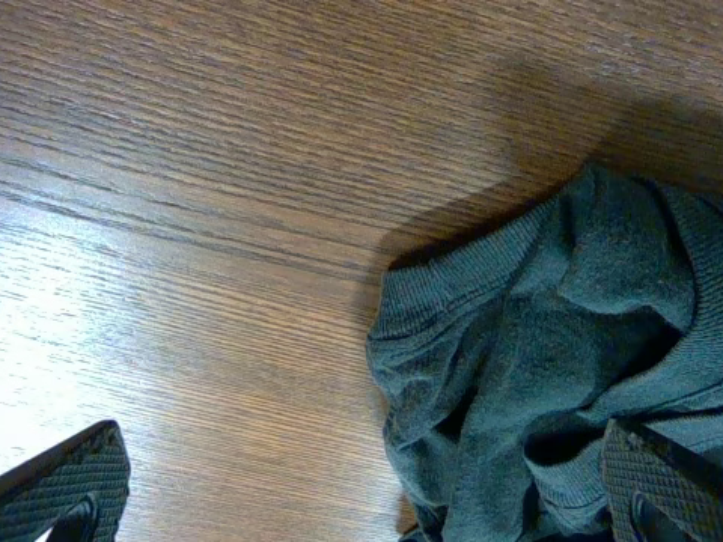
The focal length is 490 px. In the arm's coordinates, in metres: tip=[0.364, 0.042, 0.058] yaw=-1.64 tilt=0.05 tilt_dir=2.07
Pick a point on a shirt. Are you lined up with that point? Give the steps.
Shirt: at (606, 331)
Spot straight below the gripper: (374, 274)
Offset right in the image ≈ 0.074 m
Offset up in the image ≈ -0.013 m
Image right, in the arm's axes = (cos(yaw), sin(yaw)) = (cos(-1.64), sin(-1.64)) = (-0.069, -0.998)
Image up, in the arm's axes = (-sin(yaw), cos(yaw)) = (0.998, -0.069)
Move = offset right × image right + offset up × image up = 0.074 × (-0.069, -0.998) + (-0.013) × (0.998, -0.069) = (-0.018, -0.073) m
New position = tip + move = (0.364, 0.042) + (-0.018, -0.073) = (0.346, -0.031) m
Distance to move = √((-0.018)² + (-0.073)²) = 0.075 m
Lined up (within 0.02 m)? 0.075 ≥ 0.02, so no
